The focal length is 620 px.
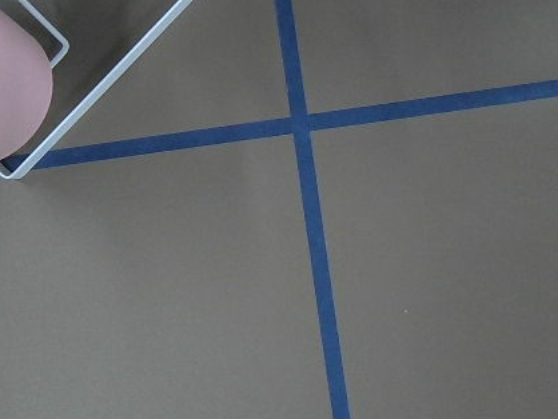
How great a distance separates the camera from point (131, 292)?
0.361 m

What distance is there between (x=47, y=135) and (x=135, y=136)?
0.052m

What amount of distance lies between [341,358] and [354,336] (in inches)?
0.57

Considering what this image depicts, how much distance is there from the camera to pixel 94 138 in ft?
1.176

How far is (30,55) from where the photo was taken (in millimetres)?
281

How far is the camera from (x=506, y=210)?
35.6 cm

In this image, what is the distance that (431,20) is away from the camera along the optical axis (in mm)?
353

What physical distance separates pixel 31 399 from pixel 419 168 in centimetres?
26.2

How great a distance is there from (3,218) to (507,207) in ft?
0.956

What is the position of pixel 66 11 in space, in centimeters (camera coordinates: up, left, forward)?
(11.6, 12.5, 35.6)

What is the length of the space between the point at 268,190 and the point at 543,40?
17.8cm

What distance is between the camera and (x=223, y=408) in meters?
0.362

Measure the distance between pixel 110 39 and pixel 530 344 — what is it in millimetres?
298

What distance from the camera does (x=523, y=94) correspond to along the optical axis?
354 millimetres

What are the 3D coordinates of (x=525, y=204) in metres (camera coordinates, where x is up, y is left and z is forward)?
(0.003, -0.139, 0.356)

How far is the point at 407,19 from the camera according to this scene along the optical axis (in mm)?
353

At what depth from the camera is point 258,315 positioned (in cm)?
36.0

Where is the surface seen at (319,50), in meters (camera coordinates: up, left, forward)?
(0.092, -0.023, 0.355)
